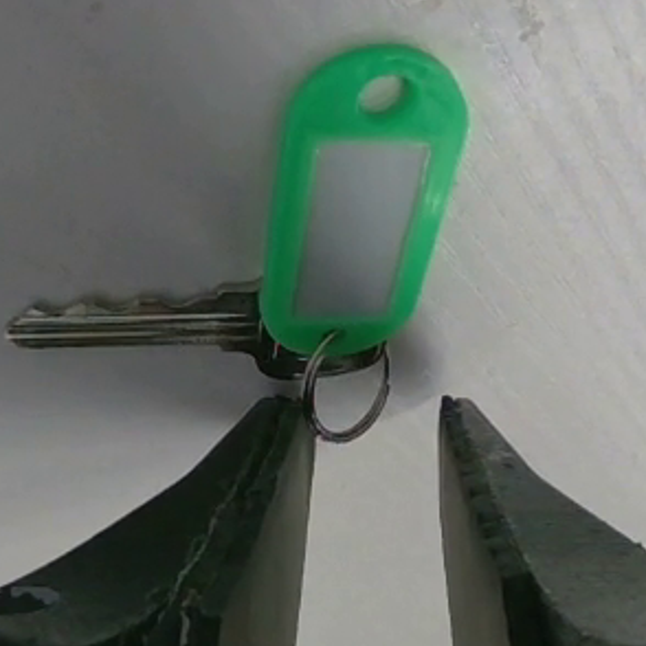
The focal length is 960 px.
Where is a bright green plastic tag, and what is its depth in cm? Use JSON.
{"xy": [372, 146], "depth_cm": 11.3}
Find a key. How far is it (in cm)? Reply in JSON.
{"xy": [216, 317], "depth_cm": 13.0}
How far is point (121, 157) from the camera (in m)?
0.11
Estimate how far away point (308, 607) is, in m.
0.21
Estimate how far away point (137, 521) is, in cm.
9.3
